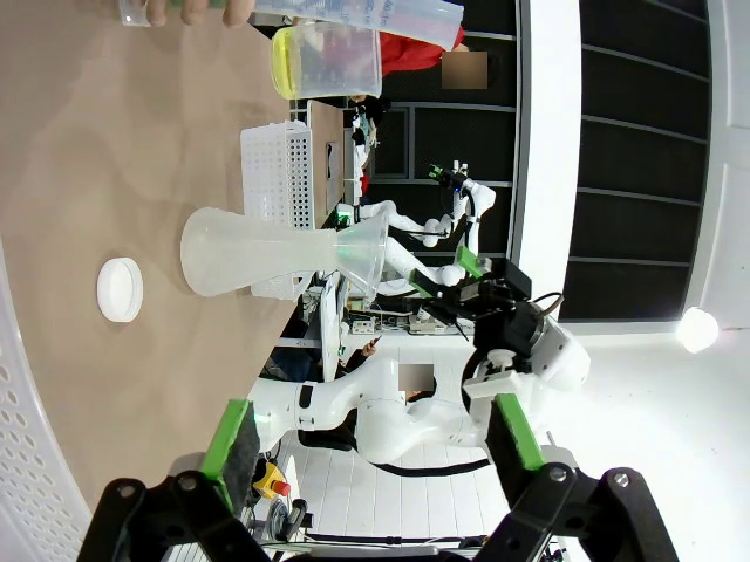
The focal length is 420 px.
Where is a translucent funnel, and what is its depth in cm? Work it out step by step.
Position in the image: (230, 251)
Opposite edges: (180, 250), (383, 258)
Span in pixels = √((383 − 180)² + (258 − 250)²) = 203 px
Actual span ≈ 22.0 cm
Distance = focal length × actual span ÷ span in pixels = 420 × 22.0 ÷ 203 = 45.5 cm
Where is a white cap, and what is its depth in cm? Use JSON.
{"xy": [121, 281], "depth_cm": 30.7}
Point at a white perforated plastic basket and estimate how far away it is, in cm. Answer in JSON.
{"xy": [40, 494], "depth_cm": 15.3}
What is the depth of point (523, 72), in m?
3.836
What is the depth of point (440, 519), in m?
2.739
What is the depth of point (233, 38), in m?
0.524
